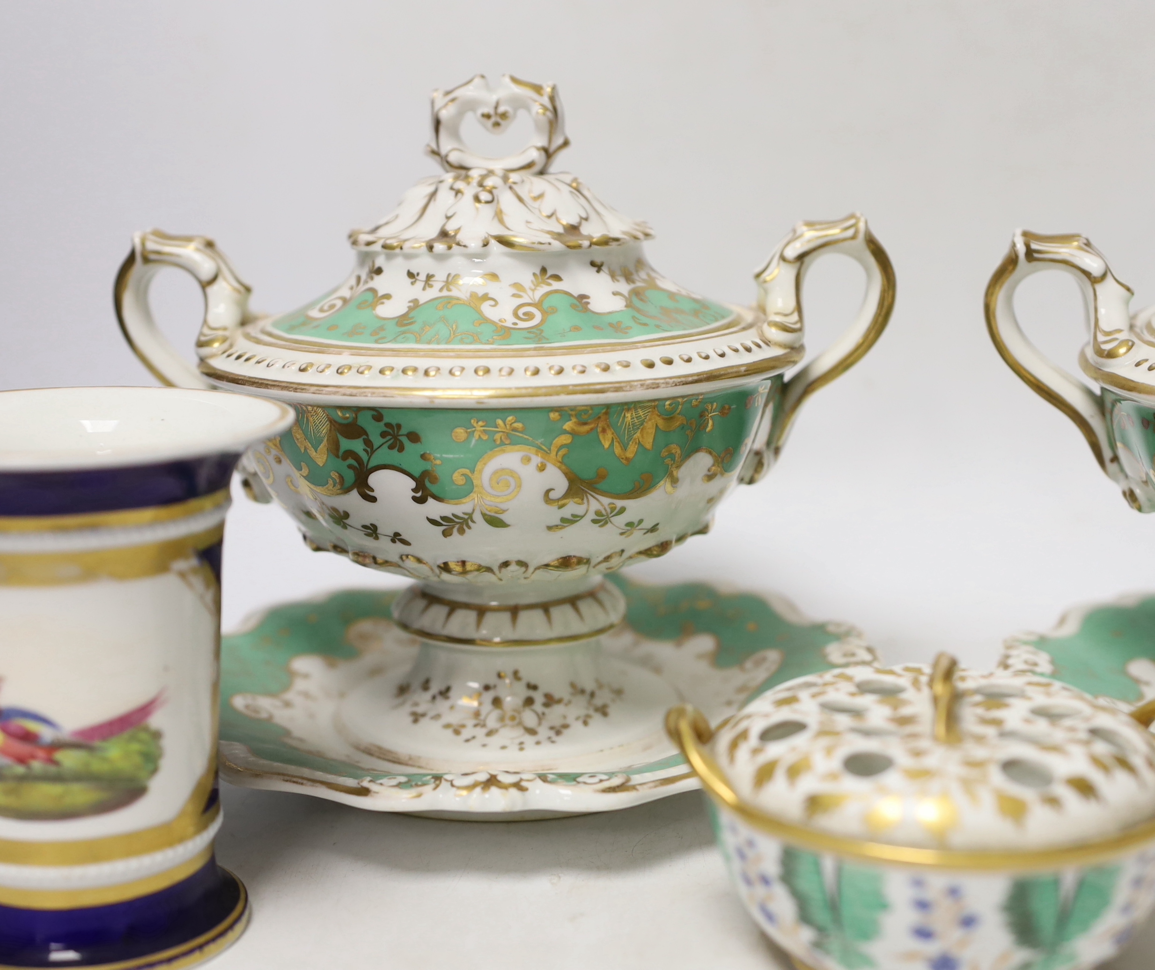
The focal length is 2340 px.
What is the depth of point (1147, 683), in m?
0.65
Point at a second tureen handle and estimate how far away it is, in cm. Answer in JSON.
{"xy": [790, 314], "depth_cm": 60.6}
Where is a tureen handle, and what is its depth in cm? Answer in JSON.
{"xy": [1102, 331], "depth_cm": 60.0}
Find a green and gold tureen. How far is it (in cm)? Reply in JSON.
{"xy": [508, 399], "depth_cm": 54.8}
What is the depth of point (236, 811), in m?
0.60
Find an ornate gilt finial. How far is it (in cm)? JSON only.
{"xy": [945, 699], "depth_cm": 48.4}
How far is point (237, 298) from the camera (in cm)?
61.5
